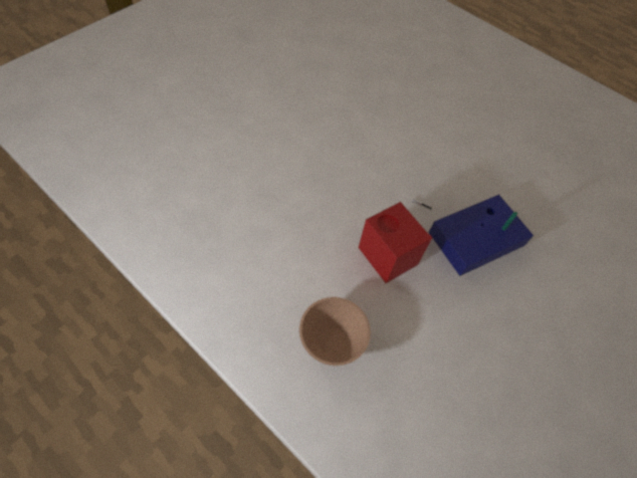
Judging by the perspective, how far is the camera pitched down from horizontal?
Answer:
59 degrees.
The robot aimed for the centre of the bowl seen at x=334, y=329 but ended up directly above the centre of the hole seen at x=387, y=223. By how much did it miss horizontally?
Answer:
6.2 inches.
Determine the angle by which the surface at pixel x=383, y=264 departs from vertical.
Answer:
0 degrees.
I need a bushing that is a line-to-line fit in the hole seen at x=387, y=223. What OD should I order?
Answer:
1.2 inches.
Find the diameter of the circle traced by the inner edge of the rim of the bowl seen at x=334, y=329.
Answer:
3.3 inches.
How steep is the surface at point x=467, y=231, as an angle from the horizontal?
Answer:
0 degrees.
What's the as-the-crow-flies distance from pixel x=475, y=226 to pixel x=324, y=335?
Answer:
11.0 inches.
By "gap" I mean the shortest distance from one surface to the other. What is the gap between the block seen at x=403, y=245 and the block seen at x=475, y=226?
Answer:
1.8 inches.
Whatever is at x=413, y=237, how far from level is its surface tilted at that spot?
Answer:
0 degrees.
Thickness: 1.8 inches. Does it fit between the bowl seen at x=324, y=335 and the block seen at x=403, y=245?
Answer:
Yes.
